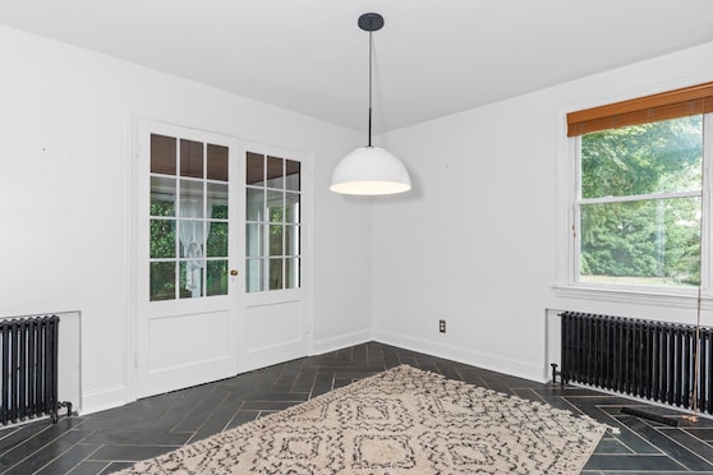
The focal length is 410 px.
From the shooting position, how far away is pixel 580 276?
3619mm

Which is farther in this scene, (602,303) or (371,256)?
(371,256)

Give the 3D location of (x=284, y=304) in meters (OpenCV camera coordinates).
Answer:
(-0.76, 0.70, 4.30)

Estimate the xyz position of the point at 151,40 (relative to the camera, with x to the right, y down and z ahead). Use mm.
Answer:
(-1441, -1387, 2856)

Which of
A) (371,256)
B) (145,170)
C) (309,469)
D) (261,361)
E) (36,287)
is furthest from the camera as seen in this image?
(371,256)

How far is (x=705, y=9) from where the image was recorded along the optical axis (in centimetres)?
248

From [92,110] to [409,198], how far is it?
322 cm

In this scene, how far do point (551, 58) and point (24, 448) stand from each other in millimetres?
4426

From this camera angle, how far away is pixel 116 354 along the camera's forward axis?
10.4 feet

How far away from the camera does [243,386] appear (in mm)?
3575

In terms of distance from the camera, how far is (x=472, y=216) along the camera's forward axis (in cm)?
426

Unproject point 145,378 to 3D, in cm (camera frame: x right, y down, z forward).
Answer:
(-170, 113, 330)

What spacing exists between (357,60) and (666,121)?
2.45 m

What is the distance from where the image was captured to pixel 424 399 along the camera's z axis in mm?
3251

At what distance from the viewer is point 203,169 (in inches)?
144

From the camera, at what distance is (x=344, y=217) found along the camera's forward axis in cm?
488

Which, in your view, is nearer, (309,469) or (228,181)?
(309,469)

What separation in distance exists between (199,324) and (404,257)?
2404 millimetres

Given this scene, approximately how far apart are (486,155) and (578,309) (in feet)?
5.55

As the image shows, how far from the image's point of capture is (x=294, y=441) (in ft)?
8.39

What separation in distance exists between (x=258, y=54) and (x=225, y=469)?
9.09ft

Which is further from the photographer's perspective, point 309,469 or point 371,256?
point 371,256

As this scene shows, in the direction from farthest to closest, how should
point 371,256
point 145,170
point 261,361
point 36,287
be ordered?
point 371,256
point 261,361
point 145,170
point 36,287
